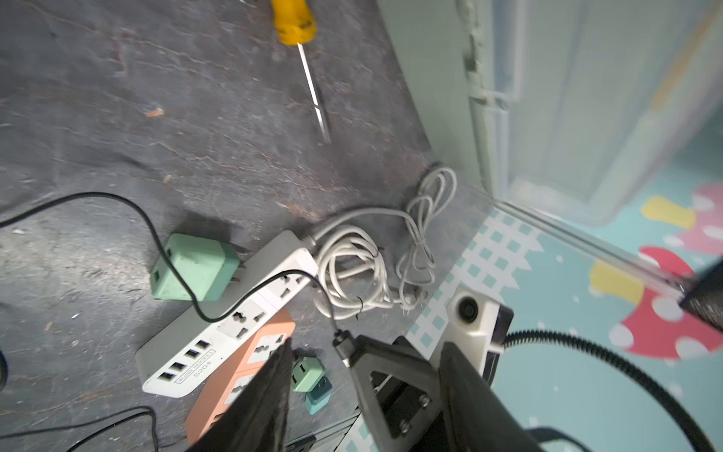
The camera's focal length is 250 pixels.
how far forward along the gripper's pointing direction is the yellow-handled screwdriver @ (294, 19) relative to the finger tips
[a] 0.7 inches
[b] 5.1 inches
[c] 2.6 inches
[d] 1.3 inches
b
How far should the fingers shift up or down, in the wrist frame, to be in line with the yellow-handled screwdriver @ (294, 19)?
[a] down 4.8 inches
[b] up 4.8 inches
b
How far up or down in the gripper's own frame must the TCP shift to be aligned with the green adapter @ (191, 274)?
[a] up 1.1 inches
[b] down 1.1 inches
b
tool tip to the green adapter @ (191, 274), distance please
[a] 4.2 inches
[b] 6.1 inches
b
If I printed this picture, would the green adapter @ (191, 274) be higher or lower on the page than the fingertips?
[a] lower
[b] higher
b
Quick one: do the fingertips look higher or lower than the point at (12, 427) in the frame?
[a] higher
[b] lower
a
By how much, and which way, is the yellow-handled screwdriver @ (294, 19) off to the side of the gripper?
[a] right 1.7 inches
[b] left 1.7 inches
b
